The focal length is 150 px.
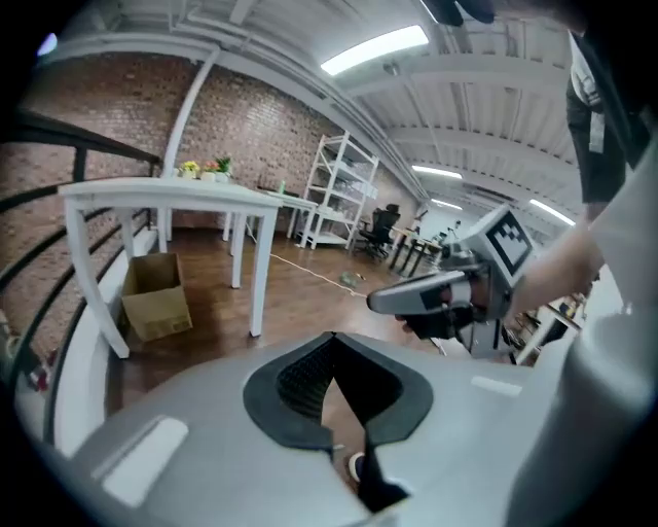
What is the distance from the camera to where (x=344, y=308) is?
1.335 m

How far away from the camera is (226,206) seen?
46.5 centimetres

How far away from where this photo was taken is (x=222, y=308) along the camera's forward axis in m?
0.883

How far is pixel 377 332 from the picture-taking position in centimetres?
113.5

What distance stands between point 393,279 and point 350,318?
1458mm

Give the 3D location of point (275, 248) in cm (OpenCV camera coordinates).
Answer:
(-80.1, -16.5, 212.1)

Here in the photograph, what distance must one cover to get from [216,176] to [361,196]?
3186 millimetres

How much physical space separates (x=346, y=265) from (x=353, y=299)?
90.6 cm

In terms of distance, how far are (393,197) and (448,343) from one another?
4671mm

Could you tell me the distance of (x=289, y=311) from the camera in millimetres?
1087

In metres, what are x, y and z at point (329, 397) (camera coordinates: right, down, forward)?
(-0.010, 0.665, 0.605)

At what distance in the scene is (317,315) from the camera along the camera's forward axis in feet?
3.749

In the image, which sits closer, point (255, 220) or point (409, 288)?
point (409, 288)

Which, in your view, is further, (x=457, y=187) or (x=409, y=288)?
(x=457, y=187)

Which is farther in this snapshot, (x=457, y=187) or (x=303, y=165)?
(x=457, y=187)

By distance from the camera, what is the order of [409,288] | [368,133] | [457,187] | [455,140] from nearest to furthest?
[409,288] < [455,140] < [368,133] < [457,187]

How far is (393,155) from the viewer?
335.7cm

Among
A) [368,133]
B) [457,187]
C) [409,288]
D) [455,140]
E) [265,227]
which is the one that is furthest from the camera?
[457,187]

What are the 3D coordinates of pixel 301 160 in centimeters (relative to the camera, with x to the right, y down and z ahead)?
(-50.3, -168.8, 232.9)

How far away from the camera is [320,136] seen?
2.307 m

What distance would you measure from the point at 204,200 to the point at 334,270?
5.676 feet

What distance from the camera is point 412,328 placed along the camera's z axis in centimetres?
18.4

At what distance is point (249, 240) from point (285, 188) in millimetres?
1035
